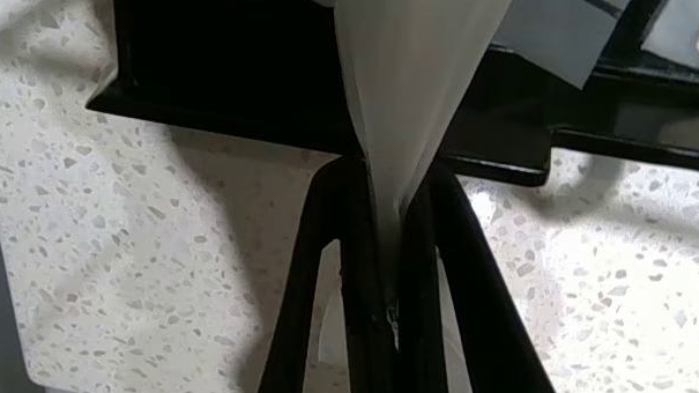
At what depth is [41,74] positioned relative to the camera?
0.657ft

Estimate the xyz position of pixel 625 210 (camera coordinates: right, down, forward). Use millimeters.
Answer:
(72, 4, 200)

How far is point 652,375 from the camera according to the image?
0.762ft

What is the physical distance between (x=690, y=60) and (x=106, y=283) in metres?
0.180

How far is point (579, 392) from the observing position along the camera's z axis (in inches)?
9.47

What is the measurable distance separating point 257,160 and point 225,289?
0.168 ft

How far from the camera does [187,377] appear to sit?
0.264 metres

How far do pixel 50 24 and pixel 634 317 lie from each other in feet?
0.591

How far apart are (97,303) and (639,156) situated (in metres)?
0.179

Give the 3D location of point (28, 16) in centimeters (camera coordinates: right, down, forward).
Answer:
(-8.3, -4.6, 19.0)

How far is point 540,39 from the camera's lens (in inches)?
5.79

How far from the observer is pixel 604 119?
14.8 cm

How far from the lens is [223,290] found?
0.237 metres

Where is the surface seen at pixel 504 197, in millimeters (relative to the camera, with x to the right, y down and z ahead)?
(41, 0, 203)

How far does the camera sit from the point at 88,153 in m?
0.213

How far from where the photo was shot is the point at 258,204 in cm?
21.5
